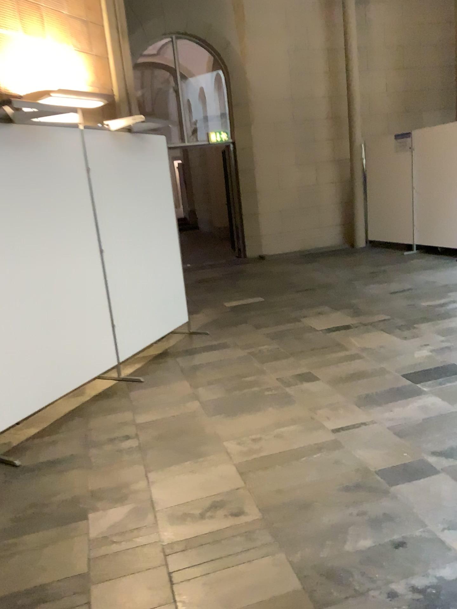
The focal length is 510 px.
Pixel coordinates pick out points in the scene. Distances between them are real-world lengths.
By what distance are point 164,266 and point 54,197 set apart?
1495 mm

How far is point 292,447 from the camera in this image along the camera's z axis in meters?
2.78

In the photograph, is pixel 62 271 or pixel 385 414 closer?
pixel 385 414

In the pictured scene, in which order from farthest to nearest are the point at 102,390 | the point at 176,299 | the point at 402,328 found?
the point at 176,299
the point at 402,328
the point at 102,390

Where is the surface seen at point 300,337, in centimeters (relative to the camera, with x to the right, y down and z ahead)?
(64, 32, 459)

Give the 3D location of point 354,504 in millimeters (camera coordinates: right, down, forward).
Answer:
(556, 896, 2248)

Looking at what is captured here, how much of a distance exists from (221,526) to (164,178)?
11.0 feet

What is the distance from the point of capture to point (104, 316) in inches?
154

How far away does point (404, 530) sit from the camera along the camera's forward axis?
2.06m

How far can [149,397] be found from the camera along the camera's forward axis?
3662mm

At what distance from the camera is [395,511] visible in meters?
2.18

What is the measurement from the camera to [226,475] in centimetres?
258

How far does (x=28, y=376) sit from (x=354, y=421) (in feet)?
6.71

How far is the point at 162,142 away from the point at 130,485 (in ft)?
10.5

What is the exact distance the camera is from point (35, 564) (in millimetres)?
2109

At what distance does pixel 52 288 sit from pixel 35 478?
125 centimetres

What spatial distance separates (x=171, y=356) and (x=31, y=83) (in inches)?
93.6

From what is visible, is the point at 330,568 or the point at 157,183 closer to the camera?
the point at 330,568

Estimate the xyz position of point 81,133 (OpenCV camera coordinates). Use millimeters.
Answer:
(-1078, -1231, 3676)

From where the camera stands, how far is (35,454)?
9.85 ft

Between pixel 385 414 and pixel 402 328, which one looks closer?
pixel 385 414

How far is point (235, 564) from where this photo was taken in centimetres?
199

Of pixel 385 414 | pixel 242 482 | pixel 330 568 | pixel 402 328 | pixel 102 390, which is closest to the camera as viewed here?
pixel 330 568
